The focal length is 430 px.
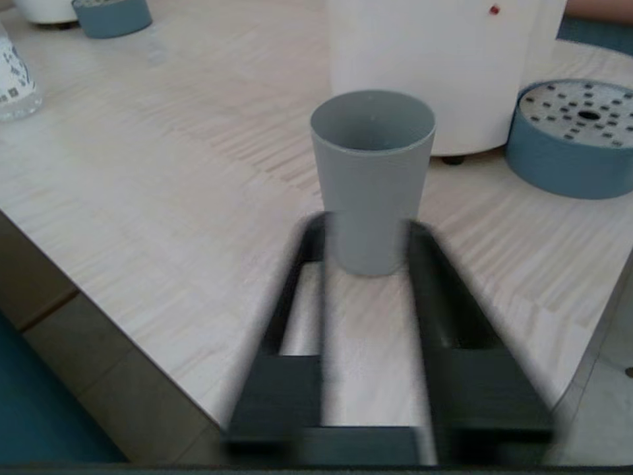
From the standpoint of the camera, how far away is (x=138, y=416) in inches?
41.11

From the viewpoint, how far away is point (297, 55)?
2.098 ft

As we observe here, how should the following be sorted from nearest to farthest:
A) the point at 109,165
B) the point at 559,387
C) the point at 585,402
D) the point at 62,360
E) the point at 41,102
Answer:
the point at 559,387 → the point at 109,165 → the point at 41,102 → the point at 585,402 → the point at 62,360

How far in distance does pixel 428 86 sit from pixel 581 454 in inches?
36.27

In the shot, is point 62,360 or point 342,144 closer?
point 342,144

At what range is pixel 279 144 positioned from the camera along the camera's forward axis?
478mm

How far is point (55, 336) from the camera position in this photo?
4.109ft

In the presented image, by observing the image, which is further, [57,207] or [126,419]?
[126,419]

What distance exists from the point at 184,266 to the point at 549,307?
10.99 inches

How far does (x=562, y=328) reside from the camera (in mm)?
278

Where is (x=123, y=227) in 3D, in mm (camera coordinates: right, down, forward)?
(-180, -9, 403)

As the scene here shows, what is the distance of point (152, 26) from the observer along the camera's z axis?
794mm

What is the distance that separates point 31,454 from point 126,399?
568mm

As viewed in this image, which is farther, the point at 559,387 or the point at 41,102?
the point at 41,102

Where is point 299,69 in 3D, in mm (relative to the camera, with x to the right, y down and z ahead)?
(-24, -237, 607)

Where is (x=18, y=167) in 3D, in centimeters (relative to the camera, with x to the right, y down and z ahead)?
(-34.7, -8.1, 50.4)

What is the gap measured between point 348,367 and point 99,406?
1043 mm

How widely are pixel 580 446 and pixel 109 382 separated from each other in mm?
1141

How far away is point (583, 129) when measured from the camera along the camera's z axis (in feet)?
1.16

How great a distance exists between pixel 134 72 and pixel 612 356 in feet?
3.98

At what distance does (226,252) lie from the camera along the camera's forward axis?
36.4 cm

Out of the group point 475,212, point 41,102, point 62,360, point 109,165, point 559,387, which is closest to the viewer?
point 559,387

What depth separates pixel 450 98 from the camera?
0.37 metres
